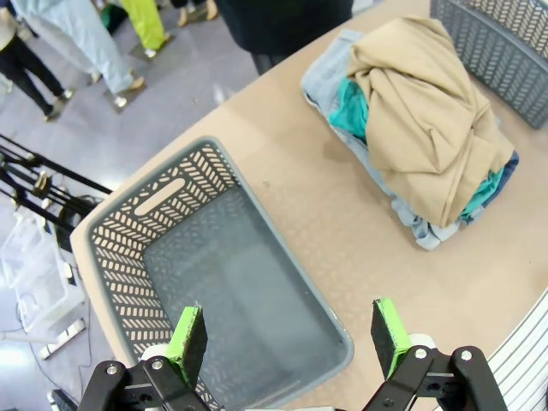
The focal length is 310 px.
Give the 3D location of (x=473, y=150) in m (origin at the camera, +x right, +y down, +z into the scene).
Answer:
(0.227, -0.064, 0.301)

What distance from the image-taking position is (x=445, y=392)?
80 millimetres

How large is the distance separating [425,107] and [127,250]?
0.455 meters

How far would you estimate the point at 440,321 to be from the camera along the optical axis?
0.348 m

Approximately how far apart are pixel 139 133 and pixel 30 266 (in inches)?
45.49

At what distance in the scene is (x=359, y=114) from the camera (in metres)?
0.368

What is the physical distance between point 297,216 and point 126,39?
265.1 cm

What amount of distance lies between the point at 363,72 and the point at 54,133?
102.23 inches

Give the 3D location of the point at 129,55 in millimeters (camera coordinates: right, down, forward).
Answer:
(-1155, -1214, 2123)

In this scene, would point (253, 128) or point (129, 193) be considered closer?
point (129, 193)

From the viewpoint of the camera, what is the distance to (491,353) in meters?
0.312

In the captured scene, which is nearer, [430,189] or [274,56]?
[430,189]

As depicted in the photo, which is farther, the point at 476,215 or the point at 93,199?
the point at 93,199

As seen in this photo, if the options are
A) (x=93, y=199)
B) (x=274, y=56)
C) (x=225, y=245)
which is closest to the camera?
(x=225, y=245)

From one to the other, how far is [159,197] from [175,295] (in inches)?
5.98

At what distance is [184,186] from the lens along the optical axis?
41.7 cm

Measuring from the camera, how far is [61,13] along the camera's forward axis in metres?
1.086

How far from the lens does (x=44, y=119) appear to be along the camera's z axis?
2.129 meters

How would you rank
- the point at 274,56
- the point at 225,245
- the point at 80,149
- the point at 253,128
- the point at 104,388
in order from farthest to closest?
the point at 80,149
the point at 274,56
the point at 253,128
the point at 225,245
the point at 104,388

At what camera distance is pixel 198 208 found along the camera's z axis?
472 mm

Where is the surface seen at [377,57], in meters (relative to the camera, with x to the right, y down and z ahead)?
(0.126, -0.181, 0.336)

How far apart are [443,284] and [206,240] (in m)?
0.342

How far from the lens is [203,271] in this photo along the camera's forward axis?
0.444 m
